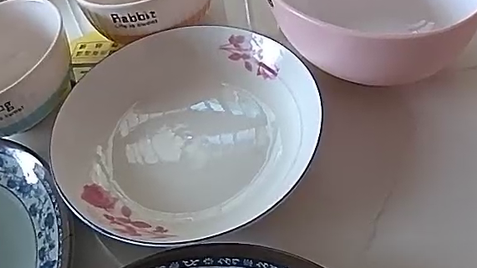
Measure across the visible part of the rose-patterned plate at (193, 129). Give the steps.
True size: about 16.9 cm
Edge pixels: (53, 168), (320, 100)
Size in pixels = sqrt((320 - 53)^2 + (168 - 100)^2) = 276 px
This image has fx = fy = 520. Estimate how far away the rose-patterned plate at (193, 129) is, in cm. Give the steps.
Depth = focal length * true size / size in pixels = 520 * 16.9 / 276 = 31.8 cm
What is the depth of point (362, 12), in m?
0.349
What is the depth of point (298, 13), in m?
0.273
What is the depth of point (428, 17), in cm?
32.3
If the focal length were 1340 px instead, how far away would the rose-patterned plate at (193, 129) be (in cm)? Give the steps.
Depth = focal length * true size / size in pixels = 1340 * 16.9 / 276 = 82.1 cm
